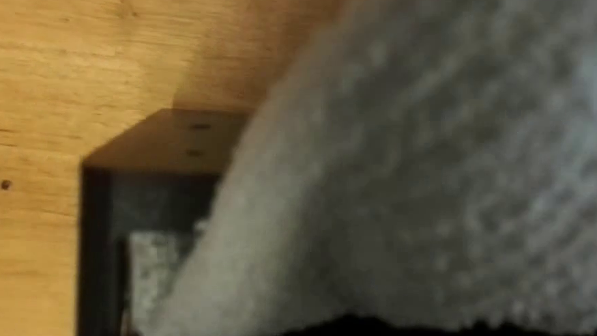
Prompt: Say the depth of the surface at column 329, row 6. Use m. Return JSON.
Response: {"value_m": 0.215}

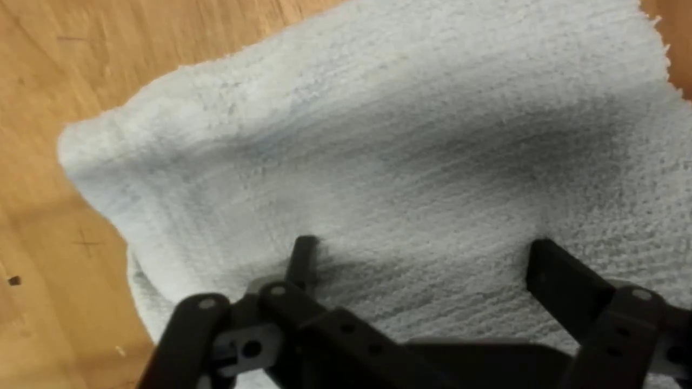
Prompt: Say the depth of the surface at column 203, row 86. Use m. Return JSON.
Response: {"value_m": 0.149}

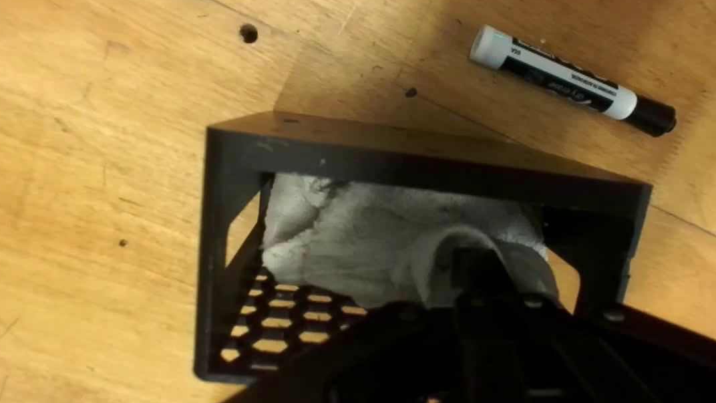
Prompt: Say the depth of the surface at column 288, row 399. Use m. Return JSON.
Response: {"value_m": 0.091}

